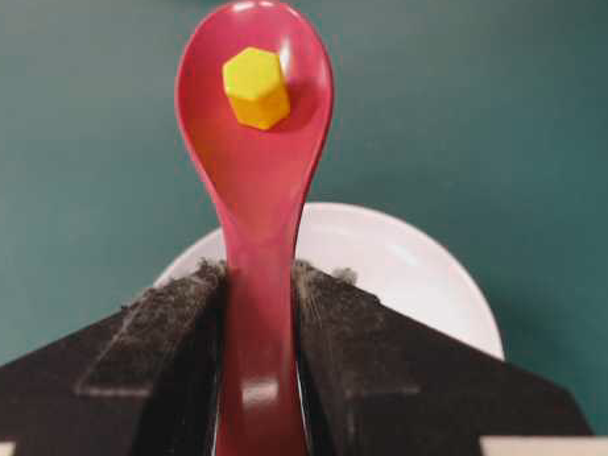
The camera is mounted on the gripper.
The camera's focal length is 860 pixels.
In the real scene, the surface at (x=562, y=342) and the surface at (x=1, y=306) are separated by 28 centimetres, point to point.
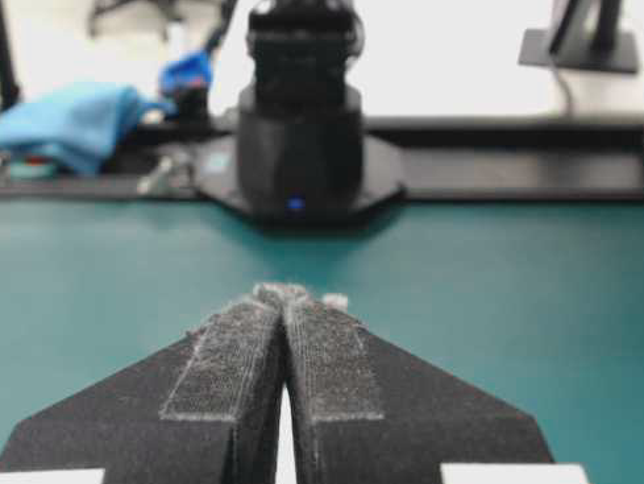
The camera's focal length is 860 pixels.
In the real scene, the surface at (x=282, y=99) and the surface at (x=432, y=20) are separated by 68 centimetres, point to point.
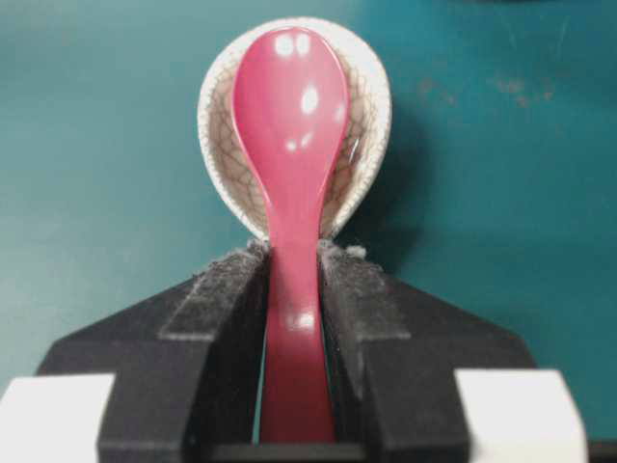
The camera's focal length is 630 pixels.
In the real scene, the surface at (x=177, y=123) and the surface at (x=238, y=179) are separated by 6 centimetres, point to point.
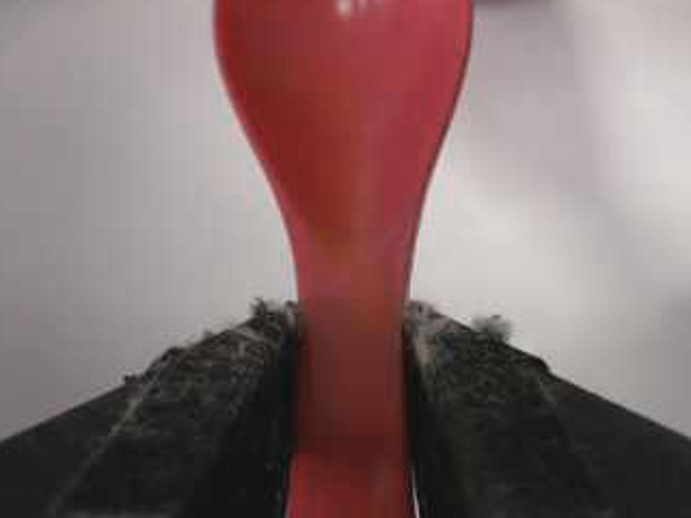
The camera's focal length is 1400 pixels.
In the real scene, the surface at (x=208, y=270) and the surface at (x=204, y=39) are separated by 4 centimetres, point to point.
